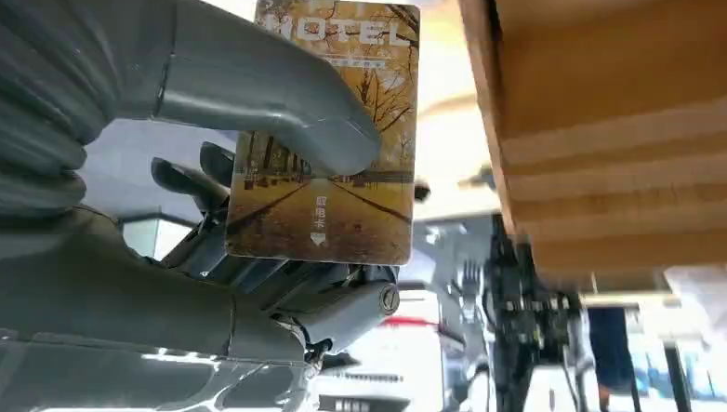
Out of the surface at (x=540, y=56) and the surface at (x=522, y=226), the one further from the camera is the surface at (x=522, y=226).
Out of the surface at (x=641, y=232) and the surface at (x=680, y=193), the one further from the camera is the surface at (x=641, y=232).
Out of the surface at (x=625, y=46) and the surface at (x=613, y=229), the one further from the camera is the surface at (x=613, y=229).
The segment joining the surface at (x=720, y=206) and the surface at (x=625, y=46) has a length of 7.5 centimetres.
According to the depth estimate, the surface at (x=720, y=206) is 15.7 centimetres from the camera.
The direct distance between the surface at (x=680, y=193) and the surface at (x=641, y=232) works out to 3.2 centimetres.
